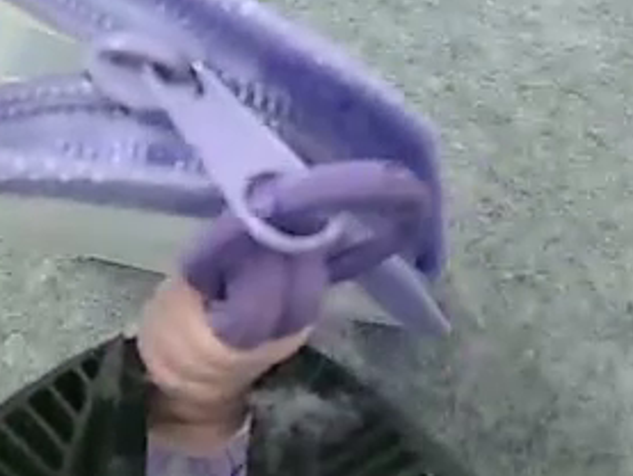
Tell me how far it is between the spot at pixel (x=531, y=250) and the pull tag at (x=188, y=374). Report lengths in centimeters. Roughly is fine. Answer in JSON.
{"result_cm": 21}
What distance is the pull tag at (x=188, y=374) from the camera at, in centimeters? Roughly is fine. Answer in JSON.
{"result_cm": 12}
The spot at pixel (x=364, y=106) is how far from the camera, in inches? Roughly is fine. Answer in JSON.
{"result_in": 4}
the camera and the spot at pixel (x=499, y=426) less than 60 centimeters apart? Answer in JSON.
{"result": true}
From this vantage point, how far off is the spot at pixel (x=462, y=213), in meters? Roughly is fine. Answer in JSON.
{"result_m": 0.32}
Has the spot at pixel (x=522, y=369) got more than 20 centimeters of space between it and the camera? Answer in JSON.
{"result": true}
